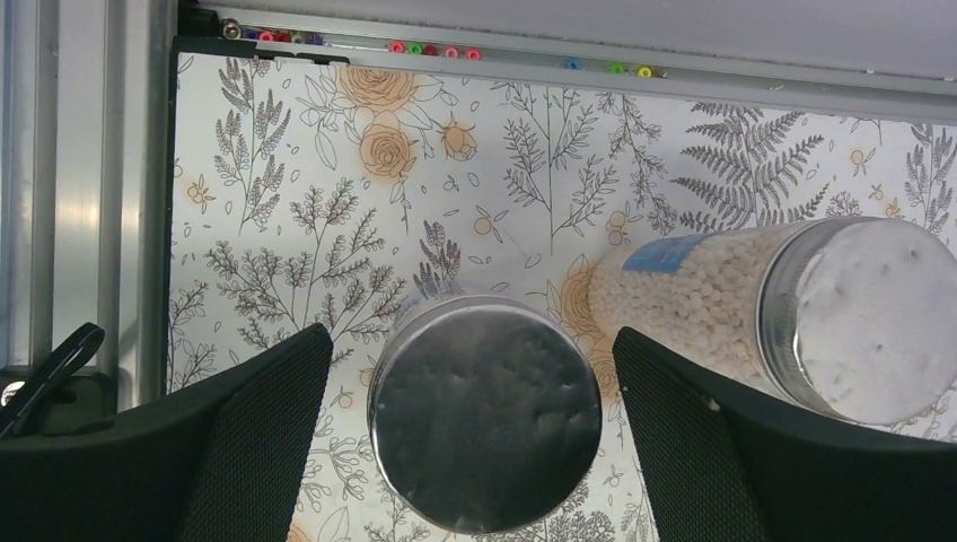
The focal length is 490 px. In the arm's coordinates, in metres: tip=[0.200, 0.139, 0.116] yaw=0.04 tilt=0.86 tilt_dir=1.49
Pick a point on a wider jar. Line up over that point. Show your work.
Wider jar: pixel (806, 305)
Spot straight below the gripper: (473, 337)
Error right in the image ~ 0.083 m
Error up in the image ~ 0.011 m
Image right, in the arm's axes = (cos(yaw), sin(yaw)) = (cos(0.04), sin(0.04)) = (0.999, 0.040)
Image up, in the arm's axes = (-sin(yaw), cos(yaw)) = (-0.040, 0.999)
Move = error right * image right + error up * image up = 0.083 * (0.999, 0.040) + 0.011 * (-0.040, 0.999) = (0.082, 0.014) m
New position = tip + move = (0.200, 0.139) + (0.082, 0.014) = (0.282, 0.153) m
Length of the move = sqrt(0.082**2 + 0.014**2) = 0.083 m
Lined up to begin with (within 0.02 m)? 0.083 >= 0.02, so no
